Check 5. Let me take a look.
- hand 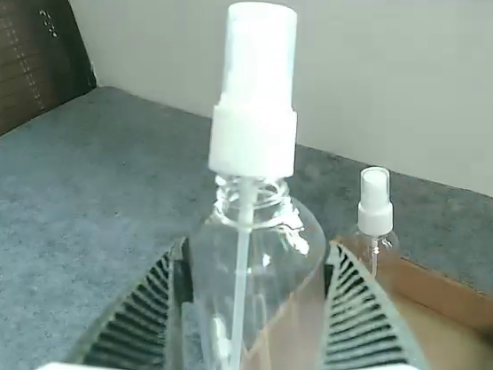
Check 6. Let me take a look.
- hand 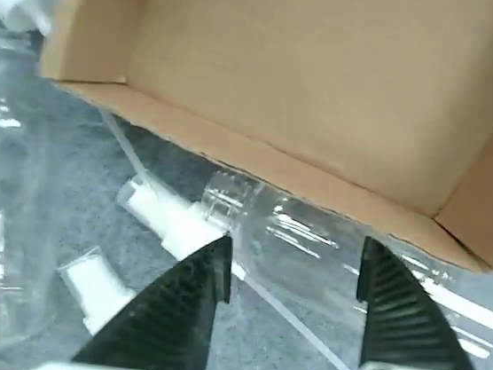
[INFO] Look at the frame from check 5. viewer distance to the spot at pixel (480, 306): 0.295 meters
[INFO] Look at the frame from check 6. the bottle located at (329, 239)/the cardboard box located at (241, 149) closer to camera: the cardboard box
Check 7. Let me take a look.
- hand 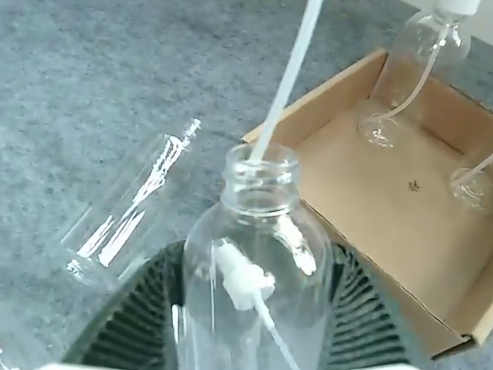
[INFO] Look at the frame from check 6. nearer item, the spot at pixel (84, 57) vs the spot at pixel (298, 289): the spot at pixel (84, 57)
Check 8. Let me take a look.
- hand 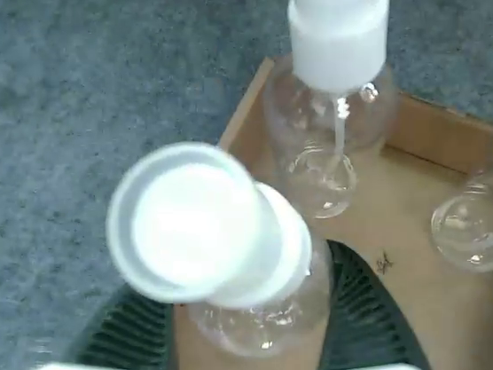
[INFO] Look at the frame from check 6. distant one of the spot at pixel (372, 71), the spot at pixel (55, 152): the spot at pixel (55, 152)
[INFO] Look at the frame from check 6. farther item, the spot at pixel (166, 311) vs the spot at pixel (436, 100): the spot at pixel (436, 100)
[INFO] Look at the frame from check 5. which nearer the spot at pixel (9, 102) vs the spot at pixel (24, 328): the spot at pixel (24, 328)
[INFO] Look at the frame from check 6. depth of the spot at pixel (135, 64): 0.154 meters
